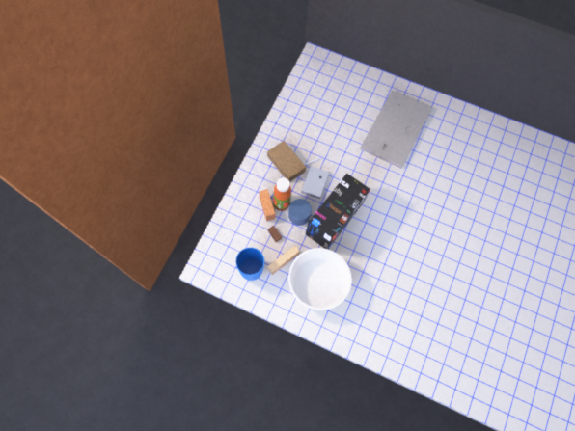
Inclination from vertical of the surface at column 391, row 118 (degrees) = 90
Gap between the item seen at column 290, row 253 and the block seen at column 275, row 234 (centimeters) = 4.1
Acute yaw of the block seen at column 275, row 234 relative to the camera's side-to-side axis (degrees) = 56
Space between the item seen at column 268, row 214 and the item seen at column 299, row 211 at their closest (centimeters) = 3.5
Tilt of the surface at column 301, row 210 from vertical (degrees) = 90
